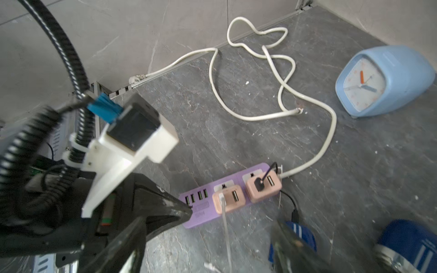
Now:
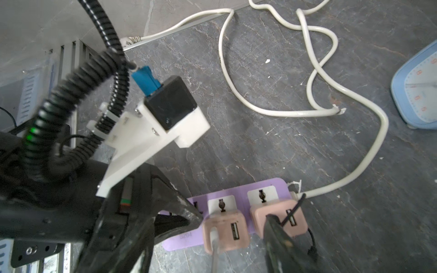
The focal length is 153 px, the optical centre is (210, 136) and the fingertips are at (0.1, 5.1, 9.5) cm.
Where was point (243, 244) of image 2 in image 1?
[242, 203]
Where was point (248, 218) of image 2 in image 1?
[244, 192]
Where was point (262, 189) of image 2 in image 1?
[252, 172]
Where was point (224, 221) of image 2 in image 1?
[227, 191]
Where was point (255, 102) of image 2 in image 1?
[241, 113]
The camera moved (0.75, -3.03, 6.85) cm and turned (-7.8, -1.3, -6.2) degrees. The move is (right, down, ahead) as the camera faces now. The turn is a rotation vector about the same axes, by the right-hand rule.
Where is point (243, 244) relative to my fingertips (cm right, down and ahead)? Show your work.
Match in image 1: (242, 203)
Lens distortion: small
Corrected for the turn = (242, 203) rotated by (7.8, 1.3, 6.2) degrees = (238, 183)
Shift in y = 183 − 244 = -61 px
Pixels from centre = 183 − 136 = 47 px
Depth = (focal length × move down − pixels from centre × move ahead) ÷ shift = (153 × (-3.03) − 47 × 6.85) ÷ (-61) = (-463.59 − 321.95) ÷ (-61) = -785.54 ÷ (-61) = 12.9 cm
Right of the camera ≈ 2.8 cm
Down from the camera ≈ 8.5 cm
From the fingertips = (right, down, depth) − fingertips = (2.8, 8.5, 12.9) − (0.1, 5.1, 9.5) = (2.7, 3.4, 3.4) cm
Between the fingers? no
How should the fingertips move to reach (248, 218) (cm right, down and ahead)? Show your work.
Match in image 1: (244, 192)
Lens distortion: small
Corrected for the turn = (244, 192) rotated by (7.8, 1.3, 6.2) degrees = (241, 173)
Shift in y = 173 − 218 = -45 px
Pixels from centre = 173 − 136 = 37 px
Depth = (focal length × move down − pixels from centre × move ahead) ÷ shift = (153 × (-3.03) − 37 × 6.85) ÷ (-45) = (-463.59 − 253.45) ÷ (-45) = -717.04 ÷ (-45) = 15.9 cm
Right of the camera ≈ 3.9 cm
Down from the camera ≈ 7.9 cm
From the fingertips = (right, down, depth) − fingertips = (3.9, 7.9, 15.9) − (0.1, 5.1, 9.5) = (3.8, 2.8, 6.4) cm
Between the fingers? no
